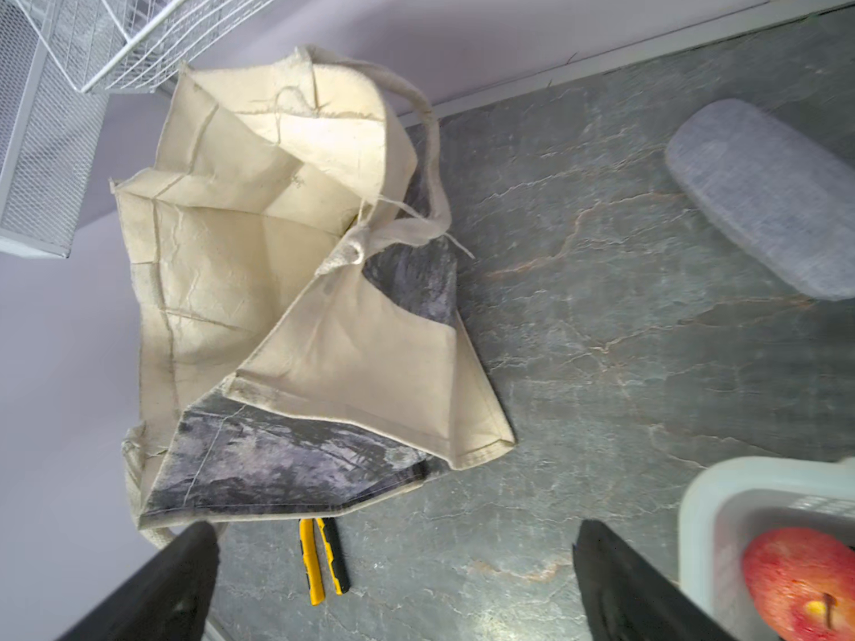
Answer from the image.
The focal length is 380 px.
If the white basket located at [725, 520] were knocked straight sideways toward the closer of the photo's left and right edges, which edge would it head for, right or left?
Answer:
right
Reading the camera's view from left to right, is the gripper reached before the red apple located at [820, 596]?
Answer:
yes
